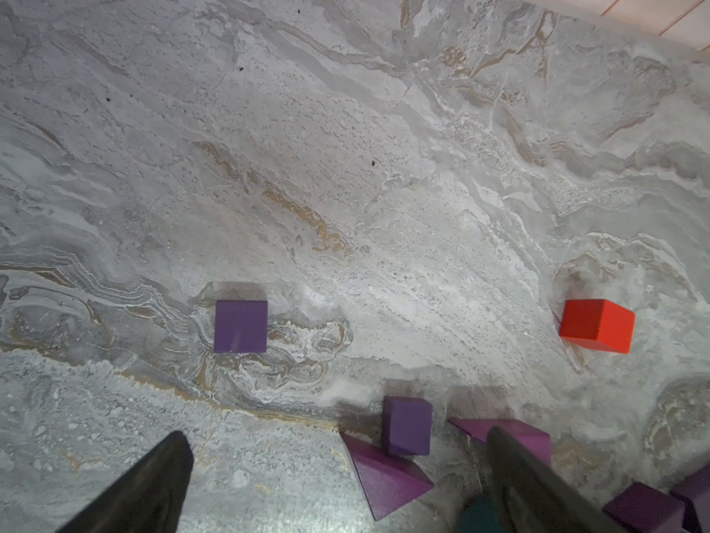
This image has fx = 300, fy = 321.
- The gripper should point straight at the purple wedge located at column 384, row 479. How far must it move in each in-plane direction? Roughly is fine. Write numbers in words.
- right: three centimetres, down: nine centimetres
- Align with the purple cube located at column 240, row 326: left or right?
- left
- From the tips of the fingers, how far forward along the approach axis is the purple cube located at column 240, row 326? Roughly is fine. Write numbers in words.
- eight centimetres
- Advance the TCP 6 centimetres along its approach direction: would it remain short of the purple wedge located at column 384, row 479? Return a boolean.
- false
